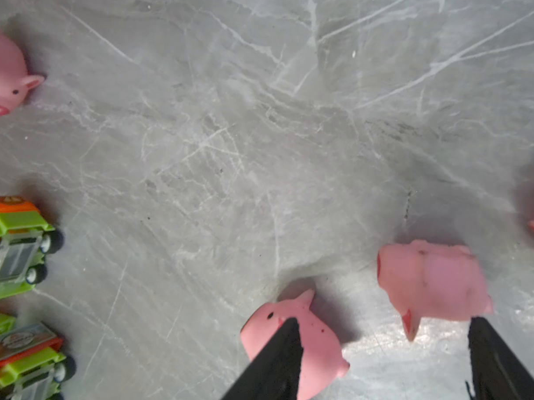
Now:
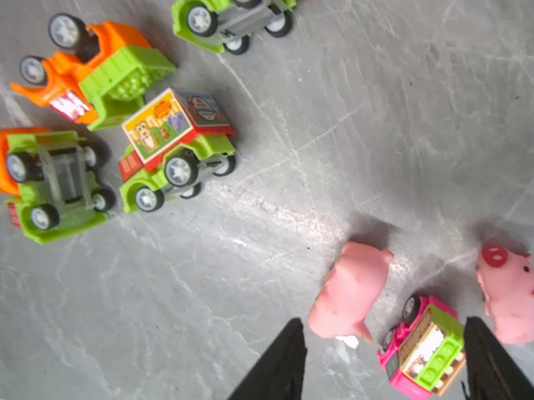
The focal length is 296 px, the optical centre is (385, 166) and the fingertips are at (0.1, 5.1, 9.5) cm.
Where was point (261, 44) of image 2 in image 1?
[52, 263]
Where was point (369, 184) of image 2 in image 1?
[164, 315]
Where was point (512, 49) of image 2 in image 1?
[196, 141]
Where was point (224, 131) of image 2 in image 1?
[47, 345]
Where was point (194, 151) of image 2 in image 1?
[2, 381]
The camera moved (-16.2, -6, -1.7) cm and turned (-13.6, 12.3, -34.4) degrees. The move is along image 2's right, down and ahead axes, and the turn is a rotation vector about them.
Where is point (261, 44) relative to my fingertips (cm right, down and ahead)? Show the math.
Same point in image 1: (52, 263)
Lens distortion: small
With the camera's turn undone = (52, 263) rotated by (13.6, -12.3, 34.4) degrees = (-132, -94)
Parallax in x = -132 - 261 = -393 px
Pixels from centre = -132 - 385 = -517 px
Depth = (focal length * move right - pixels from centre * move ahead) / parallax = (296 * (-16.2) - (-517) * (-1.7)) / (-393) = (-4795.2 - 878.9) / (-393) = -5674.1 / (-393) = 14.4 cm
Right of the camera ≈ -6.1 cm
Down from the camera ≈ -5.6 cm
Offset = (right, down, depth) - fingertips = (-6.1, -5.6, 14.4) - (0.1, 5.1, 9.5) = (-6.2, -10.7, 4.9) cm
Would the fingertips close on that exact spot? no
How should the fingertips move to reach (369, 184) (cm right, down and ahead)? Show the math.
Same point in image 1: (164, 315)
Lens distortion: small
With the camera's turn undone = (164, 315) rotated by (13.6, -12.3, 34.4) degrees = (21, 68)
Parallax in x = 21 - 369 = -348 px
Pixels from centre = 21 - 385 = -364 px
Depth = (focal length * move right - pixels from centre * move ahead) / parallax = (296 * (-16.2) - (-364) * (-1.7)) / (-348) = (-4795.2 - 618.8) / (-348) = -5414 / (-348) = 15.6 cm
Right of the camera = (x - centre x) * depth / focal length = (369 - 385) * 15.6 / 296 = -0.8 cm
Down from the camera = (y - centre y) * depth / focal length = (184 - 166) * 15.6 / 296 = 0.9 cm
Offset = (right, down, depth) - fingertips = (-0.8, 0.9, 15.6) - (0.1, 5.1, 9.5) = (-0.9, -4.2, 6.1) cm
Would the fingertips close on that exact spot? no
